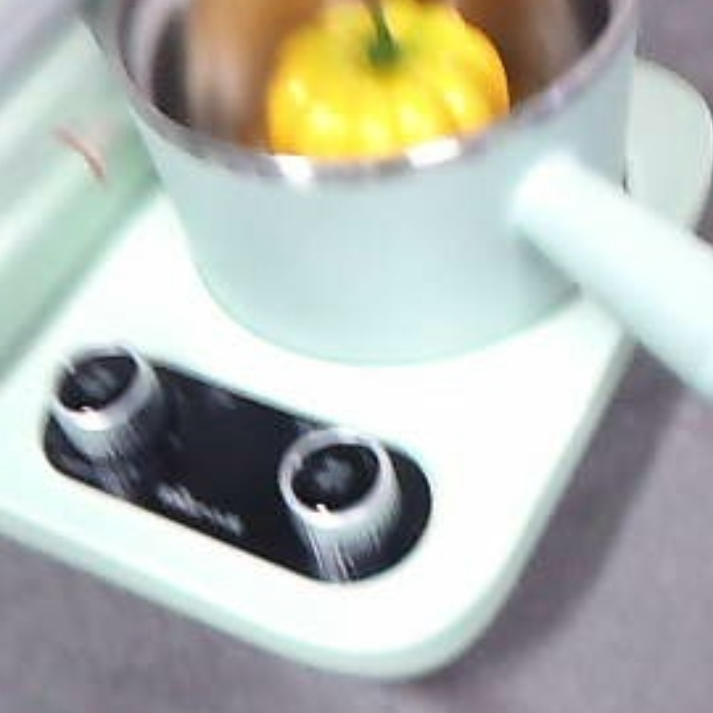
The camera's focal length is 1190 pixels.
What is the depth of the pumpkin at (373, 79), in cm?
38.2
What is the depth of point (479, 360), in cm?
37.9
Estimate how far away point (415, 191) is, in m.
0.321
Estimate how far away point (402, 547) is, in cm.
34.4
